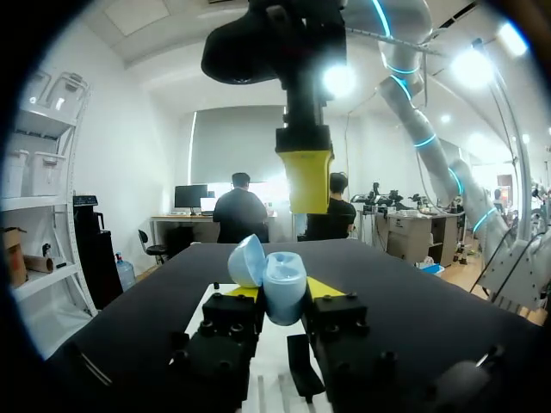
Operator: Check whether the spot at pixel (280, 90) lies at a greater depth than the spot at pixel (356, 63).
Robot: yes
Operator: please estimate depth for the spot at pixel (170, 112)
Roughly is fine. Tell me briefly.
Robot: It's 212 cm away.
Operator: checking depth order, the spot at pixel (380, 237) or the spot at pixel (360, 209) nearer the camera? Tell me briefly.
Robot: The spot at pixel (380, 237) is in front.
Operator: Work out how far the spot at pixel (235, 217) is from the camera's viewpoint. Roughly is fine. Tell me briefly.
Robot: About 162 cm.
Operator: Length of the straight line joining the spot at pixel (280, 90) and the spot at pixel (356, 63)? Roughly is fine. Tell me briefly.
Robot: Best guess: 116 cm.
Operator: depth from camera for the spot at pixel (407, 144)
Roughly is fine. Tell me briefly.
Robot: Depth: 266 cm.
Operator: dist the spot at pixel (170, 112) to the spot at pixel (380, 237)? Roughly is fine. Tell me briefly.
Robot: Looks like 348 cm.
